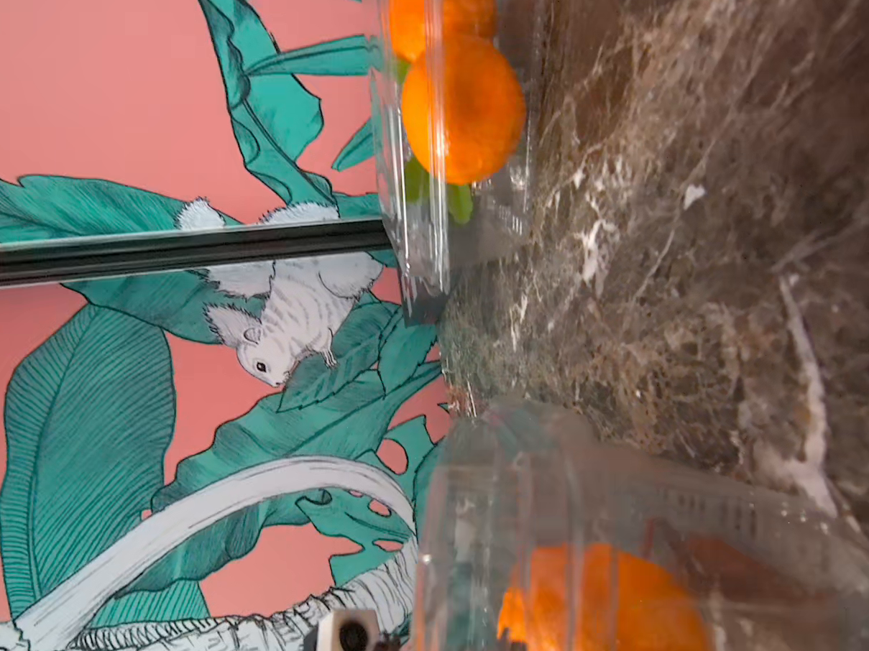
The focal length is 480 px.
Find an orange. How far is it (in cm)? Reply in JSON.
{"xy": [478, 97], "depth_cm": 22.8}
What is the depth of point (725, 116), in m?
0.134
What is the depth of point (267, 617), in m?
0.566
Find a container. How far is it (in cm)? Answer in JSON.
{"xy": [789, 588], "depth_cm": 12.7}
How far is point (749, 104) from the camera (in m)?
0.125
